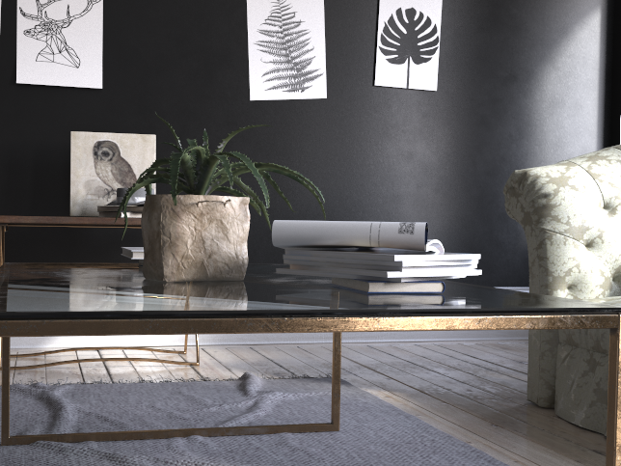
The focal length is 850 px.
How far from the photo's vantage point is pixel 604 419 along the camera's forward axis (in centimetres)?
299

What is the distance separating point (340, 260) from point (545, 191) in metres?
1.94

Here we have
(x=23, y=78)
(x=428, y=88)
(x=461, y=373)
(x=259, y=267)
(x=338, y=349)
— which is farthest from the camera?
(x=428, y=88)

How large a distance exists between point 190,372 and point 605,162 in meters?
2.02

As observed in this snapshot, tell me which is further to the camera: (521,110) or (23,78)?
(521,110)

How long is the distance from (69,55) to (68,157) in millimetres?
555

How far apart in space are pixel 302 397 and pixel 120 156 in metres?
1.73

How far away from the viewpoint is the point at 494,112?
5.40m

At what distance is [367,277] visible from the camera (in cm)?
171

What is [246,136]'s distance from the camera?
4.91 metres

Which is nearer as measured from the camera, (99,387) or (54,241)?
(99,387)

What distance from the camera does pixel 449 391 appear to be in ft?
12.0

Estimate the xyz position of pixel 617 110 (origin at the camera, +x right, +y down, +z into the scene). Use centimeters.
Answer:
(194, -77, 560)

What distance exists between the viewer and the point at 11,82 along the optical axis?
451 centimetres

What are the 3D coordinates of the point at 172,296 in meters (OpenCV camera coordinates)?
(-0.25, 0.11, 1.51)

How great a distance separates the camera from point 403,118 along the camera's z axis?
5210 millimetres

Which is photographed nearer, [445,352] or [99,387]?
[99,387]

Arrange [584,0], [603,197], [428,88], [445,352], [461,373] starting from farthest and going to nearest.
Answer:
[584,0]
[428,88]
[445,352]
[461,373]
[603,197]

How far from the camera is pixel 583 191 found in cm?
345

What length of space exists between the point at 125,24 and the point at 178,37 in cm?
30

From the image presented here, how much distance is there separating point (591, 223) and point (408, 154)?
6.31ft

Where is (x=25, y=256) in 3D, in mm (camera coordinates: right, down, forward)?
(-1545, 125, 4540)

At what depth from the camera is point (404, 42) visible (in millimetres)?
5184
